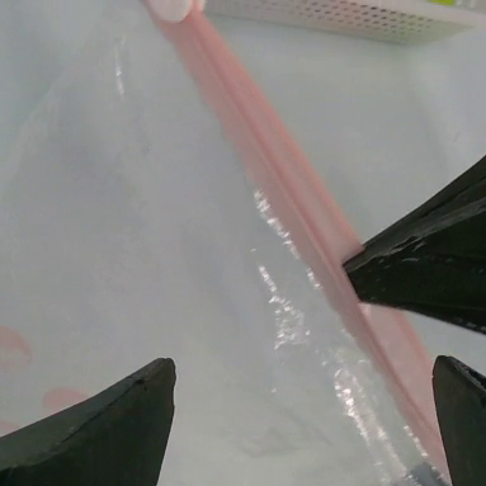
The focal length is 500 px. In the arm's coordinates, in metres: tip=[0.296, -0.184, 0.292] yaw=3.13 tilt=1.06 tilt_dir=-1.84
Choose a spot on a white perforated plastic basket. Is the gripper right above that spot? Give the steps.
White perforated plastic basket: at (385, 19)
Spot straight below the gripper: (161, 370)
Offset right in the image ≈ 0.187 m
Offset up in the image ≈ 0.330 m
Image right, in the arm's axes = (cos(yaw), sin(yaw)) = (cos(3.13), sin(3.13)) = (-1.000, 0.012)
Image up, in the arm's axes = (-sin(yaw), cos(yaw)) = (-0.012, -1.000)
Move = offset right × image right + offset up × image up = 0.187 × (-1.000, 0.012) + 0.330 × (-0.012, -1.000) = (-0.191, -0.328) m
New position = tip + move = (0.296, -0.184) + (-0.191, -0.328) = (0.105, -0.512) m
Length of the move = √((-0.191)² + (-0.328)²) = 0.380 m
Lined up (within 0.02 m)? 0.380 ≥ 0.02, so no
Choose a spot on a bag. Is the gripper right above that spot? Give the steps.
Bag: at (156, 221)
Spot straight below the gripper: (161, 370)
Offset right in the image ≈ -0.008 m
Offset up in the image ≈ 0.121 m
Image right, in the arm's axes = (cos(yaw), sin(yaw)) = (cos(3.13), sin(3.13)) = (-1.000, 0.012)
Image up, in the arm's axes = (-sin(yaw), cos(yaw)) = (-0.012, -1.000)
Move = offset right × image right + offset up × image up = -0.008 × (-1.000, 0.012) + 0.121 × (-0.012, -1.000) = (0.007, -0.121) m
New position = tip + move = (0.296, -0.184) + (0.007, -0.121) = (0.303, -0.305) m
Length of the move = √(0.007² + (-0.121)²) = 0.121 m
Lined up (within 0.02 m)? 0.121 ≥ 0.02, so no
